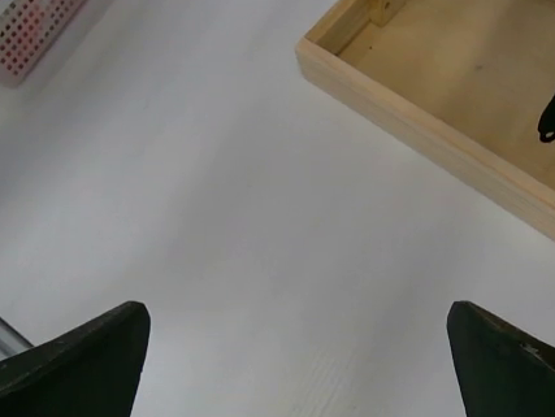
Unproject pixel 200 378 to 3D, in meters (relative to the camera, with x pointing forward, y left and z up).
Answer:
(0.469, 0.071, -0.158)

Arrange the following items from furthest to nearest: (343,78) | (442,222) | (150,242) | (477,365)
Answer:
(150,242)
(343,78)
(442,222)
(477,365)

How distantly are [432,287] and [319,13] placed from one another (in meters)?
0.345

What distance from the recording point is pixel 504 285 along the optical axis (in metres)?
0.434

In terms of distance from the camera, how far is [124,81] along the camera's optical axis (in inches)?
24.90

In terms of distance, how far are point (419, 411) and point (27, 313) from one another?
0.406m

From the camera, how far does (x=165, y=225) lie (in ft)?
1.777

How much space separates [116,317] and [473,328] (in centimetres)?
9.0

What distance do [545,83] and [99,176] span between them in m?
0.481

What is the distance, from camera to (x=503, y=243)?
44.8 centimetres

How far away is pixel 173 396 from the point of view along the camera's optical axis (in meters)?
0.469

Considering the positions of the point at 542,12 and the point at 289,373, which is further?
the point at 542,12

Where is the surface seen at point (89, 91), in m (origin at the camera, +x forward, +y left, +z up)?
(0.640, 0.227, 0.141)

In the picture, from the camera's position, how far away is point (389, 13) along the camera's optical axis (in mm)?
559

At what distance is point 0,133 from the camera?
0.650 metres

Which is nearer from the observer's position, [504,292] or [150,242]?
[504,292]

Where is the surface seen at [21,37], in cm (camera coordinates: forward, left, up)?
(63.0, 30.1, 20.2)

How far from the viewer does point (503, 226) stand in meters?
0.454

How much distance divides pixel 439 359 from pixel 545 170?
0.658ft

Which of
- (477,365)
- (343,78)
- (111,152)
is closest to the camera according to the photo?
(477,365)

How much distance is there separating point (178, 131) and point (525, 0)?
1.310 feet

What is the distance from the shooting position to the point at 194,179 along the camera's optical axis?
1.819 ft
